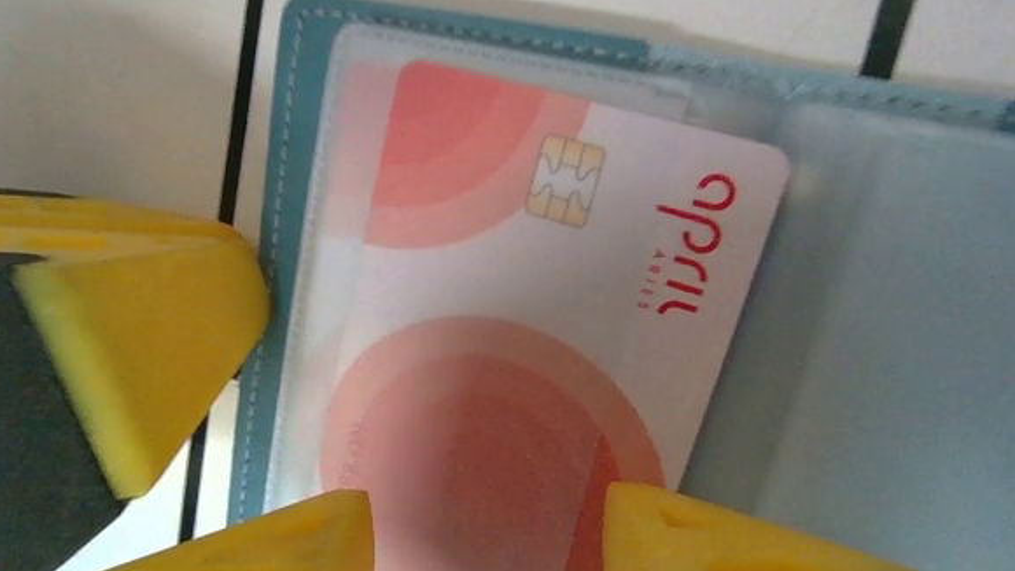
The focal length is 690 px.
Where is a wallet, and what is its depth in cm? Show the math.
Pixel: (569, 260)
Edges: (274, 317), (1011, 419)
Apparent size = √((1011 - 274)² + (419 - 317)²) = 744 px
Real size ≈ 10.5 cm
Distance from the camera = focal length × real size / apparent size = 690 × 10.5 / 744 = 9.7 cm
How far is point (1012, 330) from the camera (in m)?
0.082
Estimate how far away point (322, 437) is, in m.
0.113
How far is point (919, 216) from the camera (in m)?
0.085
